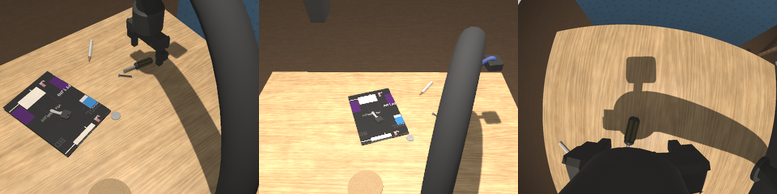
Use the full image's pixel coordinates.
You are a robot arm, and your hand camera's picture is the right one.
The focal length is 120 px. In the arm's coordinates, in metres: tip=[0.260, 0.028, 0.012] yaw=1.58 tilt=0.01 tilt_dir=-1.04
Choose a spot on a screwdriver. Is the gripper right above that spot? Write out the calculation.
Screwdriver: pixel (631, 131)
Going straight down, the gripper lands at: (641, 132)
Error right in the image ≈ -0.015 m
Error up in the image ≈ 0.009 m
Image right, in the arm's axes = (cos(yaw), sin(yaw)) = (cos(1.58), sin(1.58)) = (-0.009, 1.000)
Image up, in the arm's axes = (-sin(yaw), cos(yaw)) = (-1.000, -0.009)
Move = error right × image right + error up × image up = -0.015 × (-0.009, 1.000) + 0.009 × (-1.000, -0.009) = (-0.009, -0.015) m
Goal = tip + move = (0.260, 0.028) + (-0.009, -0.015) = (0.251, 0.013) m
Length of the move = √((-0.009)² + (-0.015)²) = 0.017 m
Lined up (within 0.02 m)? 0.017 < 0.02, so yes
